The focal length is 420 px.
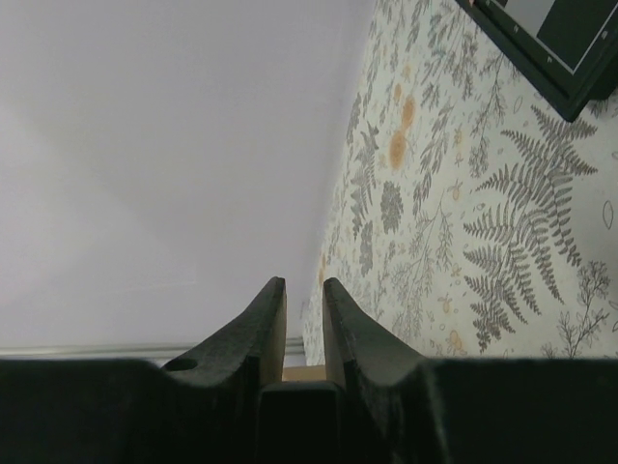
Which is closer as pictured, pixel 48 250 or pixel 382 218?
pixel 382 218

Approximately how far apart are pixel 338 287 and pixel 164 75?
0.524 m

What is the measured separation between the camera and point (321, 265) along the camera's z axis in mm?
771

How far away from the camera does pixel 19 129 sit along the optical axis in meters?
0.580

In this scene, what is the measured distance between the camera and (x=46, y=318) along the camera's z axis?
85.1cm

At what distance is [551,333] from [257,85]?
1.614ft

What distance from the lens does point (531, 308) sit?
235mm

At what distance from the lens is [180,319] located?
2.996 ft

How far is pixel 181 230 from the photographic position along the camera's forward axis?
74.2 cm

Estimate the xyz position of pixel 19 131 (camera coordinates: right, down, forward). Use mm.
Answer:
(-408, -141, 583)

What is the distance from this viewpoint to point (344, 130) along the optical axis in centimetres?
63.4

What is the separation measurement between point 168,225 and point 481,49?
58.6cm

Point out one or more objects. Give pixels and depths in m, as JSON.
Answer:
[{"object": "black block", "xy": [303, 407], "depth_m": 0.075}]

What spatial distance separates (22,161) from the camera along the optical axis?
61.3cm

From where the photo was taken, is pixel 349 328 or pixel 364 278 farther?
pixel 364 278

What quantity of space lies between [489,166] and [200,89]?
0.432 meters

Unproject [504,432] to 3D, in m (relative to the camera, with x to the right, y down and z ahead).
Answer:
(0.014, 0.014, 0.029)
